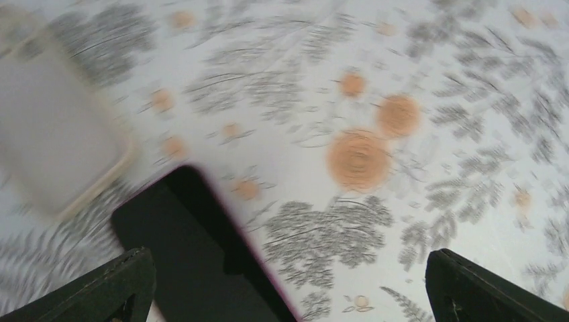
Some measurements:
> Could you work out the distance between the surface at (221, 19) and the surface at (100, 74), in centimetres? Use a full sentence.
In the real scene, the surface at (221, 19) and the surface at (100, 74) are separated by 9.6 centimetres, point to point.
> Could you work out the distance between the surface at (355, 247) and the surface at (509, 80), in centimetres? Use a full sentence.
In the real scene, the surface at (355, 247) and the surface at (509, 80) are separated by 16.0 centimetres, point to point.
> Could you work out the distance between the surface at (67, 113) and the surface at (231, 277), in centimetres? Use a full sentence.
In the real scene, the surface at (67, 113) and the surface at (231, 277) are separated by 16.2 centimetres, point to point.
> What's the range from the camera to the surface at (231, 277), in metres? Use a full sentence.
The distance from the camera to the surface at (231, 277) is 0.187 metres.
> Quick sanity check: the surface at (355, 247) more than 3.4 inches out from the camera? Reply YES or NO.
YES.
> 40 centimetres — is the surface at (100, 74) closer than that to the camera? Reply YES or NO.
YES.
